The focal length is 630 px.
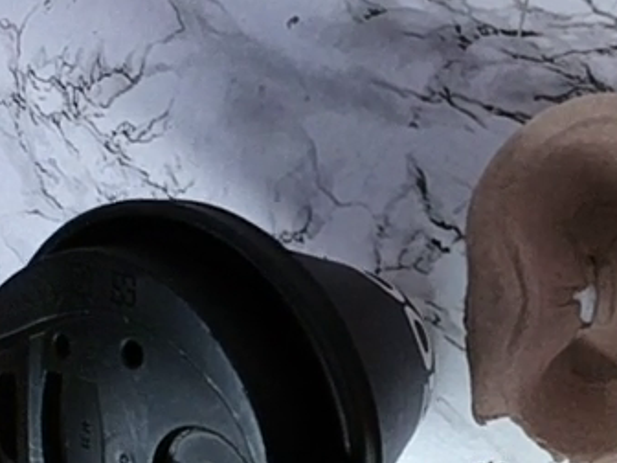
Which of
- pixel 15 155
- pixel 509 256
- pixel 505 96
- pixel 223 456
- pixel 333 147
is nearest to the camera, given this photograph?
pixel 223 456

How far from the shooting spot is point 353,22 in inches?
8.55

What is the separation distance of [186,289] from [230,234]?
0.049ft

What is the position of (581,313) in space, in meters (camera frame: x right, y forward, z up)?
(0.080, 0.175, -0.025)

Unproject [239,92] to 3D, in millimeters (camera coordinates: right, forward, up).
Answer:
(-27, 235, 52)

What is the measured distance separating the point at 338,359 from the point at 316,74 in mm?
145

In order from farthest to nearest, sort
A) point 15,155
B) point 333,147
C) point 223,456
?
point 15,155 > point 333,147 > point 223,456

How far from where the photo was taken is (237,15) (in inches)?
9.37

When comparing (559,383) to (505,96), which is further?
(505,96)

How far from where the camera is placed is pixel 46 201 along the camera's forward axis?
0.911 ft

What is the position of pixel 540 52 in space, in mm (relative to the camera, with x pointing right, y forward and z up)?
(74, 189, 58)

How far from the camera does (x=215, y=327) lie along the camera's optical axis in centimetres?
9.3

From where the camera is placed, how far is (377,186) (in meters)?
0.211

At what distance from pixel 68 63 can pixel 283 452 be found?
0.242m

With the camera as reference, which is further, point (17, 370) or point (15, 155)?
point (15, 155)

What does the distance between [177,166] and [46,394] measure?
14.8 cm

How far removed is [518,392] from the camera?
0.493ft

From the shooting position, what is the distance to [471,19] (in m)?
0.199

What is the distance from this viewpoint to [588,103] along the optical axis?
142 millimetres

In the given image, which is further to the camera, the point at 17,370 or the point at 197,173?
the point at 197,173

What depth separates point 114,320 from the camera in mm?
101

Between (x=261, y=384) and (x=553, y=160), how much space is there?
0.100 metres

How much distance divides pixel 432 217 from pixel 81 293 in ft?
0.418
